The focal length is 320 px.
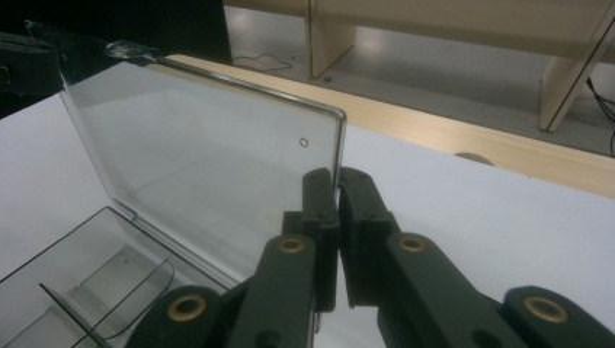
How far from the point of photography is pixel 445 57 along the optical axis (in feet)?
6.78

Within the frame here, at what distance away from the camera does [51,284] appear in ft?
0.71

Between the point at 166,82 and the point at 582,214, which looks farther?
the point at 582,214

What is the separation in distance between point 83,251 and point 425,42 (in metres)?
2.45

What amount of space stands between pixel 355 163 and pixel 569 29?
1.41 meters

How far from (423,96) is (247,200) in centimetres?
177.2

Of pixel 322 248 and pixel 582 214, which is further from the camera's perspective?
pixel 582 214

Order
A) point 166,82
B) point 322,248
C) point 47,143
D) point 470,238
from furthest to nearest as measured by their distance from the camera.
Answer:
point 47,143, point 470,238, point 166,82, point 322,248

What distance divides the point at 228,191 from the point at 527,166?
1.108 feet

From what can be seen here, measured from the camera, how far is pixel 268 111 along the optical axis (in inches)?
3.90

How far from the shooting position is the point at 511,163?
349mm

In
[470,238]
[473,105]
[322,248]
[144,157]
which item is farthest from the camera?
[473,105]

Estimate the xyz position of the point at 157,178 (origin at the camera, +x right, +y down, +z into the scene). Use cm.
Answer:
(-9.0, 0.3, 18.9)

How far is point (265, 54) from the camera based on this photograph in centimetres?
213.0

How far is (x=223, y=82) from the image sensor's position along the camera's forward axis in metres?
0.11

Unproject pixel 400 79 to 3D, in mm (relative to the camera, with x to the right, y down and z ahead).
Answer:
(550, -559, 1866)

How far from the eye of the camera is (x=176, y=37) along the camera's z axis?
1138 mm

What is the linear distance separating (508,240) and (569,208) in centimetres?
7.5

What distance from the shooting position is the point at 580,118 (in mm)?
1523

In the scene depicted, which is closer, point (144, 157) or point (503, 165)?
point (144, 157)

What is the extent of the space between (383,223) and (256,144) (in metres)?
0.06

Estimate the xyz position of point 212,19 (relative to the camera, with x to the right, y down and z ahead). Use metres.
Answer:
(-0.373, -0.608, 1.238)

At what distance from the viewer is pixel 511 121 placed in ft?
5.05
